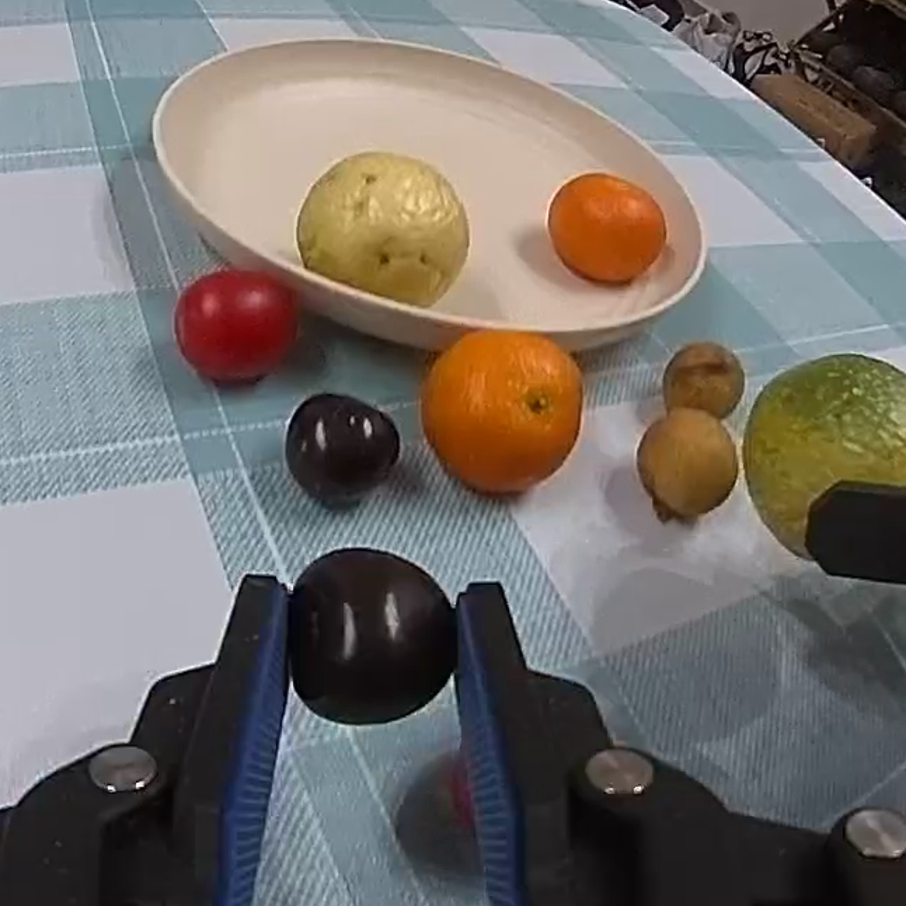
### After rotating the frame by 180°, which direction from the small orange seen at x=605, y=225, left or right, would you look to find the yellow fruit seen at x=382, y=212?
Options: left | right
right

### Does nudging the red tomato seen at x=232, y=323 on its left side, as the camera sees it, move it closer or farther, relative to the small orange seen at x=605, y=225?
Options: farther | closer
closer

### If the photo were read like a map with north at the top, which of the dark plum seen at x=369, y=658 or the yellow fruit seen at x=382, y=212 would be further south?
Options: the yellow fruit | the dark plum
the dark plum

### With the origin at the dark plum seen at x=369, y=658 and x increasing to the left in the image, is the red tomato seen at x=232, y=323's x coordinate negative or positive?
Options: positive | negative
positive

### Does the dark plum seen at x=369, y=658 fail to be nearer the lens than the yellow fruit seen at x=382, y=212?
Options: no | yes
no

